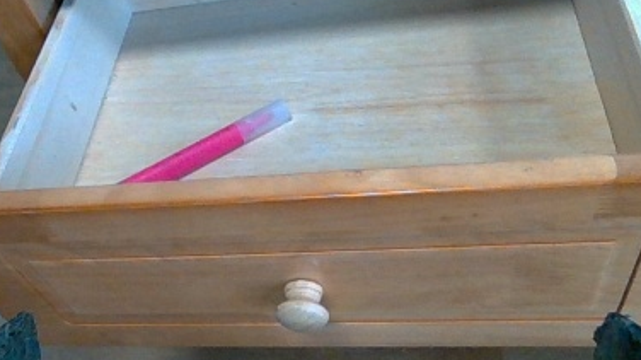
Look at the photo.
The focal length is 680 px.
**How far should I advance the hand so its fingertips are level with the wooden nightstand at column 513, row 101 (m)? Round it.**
0.31 m.

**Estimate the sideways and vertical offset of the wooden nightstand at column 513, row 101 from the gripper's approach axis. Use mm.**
Right by 152 mm; down by 97 mm.

